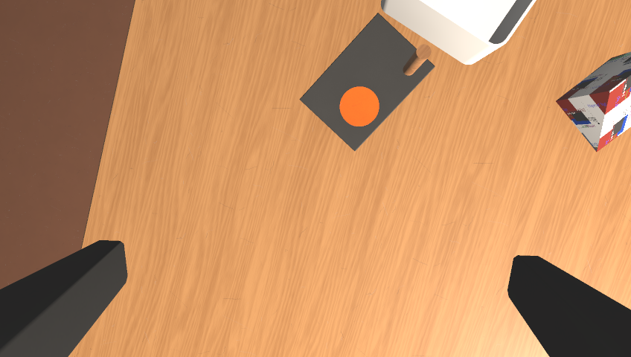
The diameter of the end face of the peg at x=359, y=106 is 1.1 inches.
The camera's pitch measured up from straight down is 7 deg.
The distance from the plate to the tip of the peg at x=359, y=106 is 0.3 inches.
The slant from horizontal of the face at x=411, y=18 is 90 deg.
